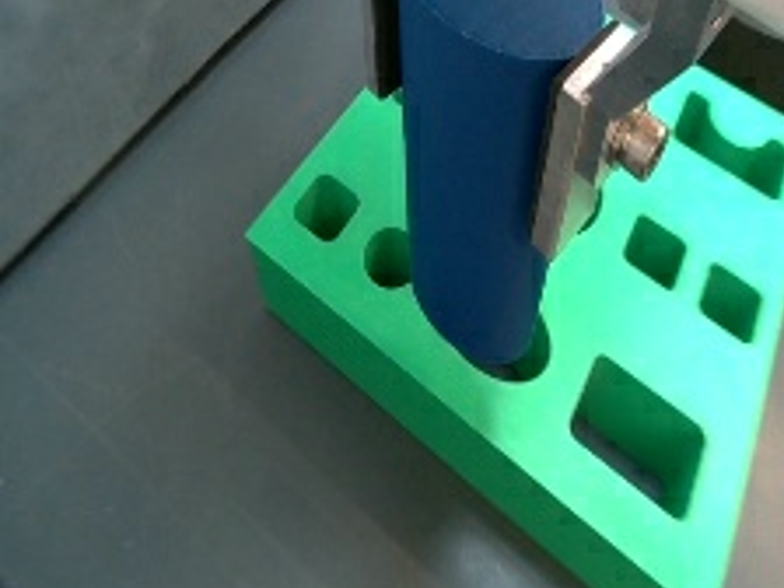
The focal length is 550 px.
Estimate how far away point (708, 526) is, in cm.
21.6
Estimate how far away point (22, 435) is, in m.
0.263
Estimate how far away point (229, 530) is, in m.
0.250
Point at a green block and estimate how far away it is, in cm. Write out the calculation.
Position in the image: (624, 442)
Endpoints: (448, 461), (756, 102)
Size in pixels = √((756 − 448)² + (461 − 102)²) = 473 px
True size ≈ 24.3 cm
Distance from the camera = focal length × true size ÷ size in pixels = 550 × 24.3 ÷ 473 = 28.3 cm
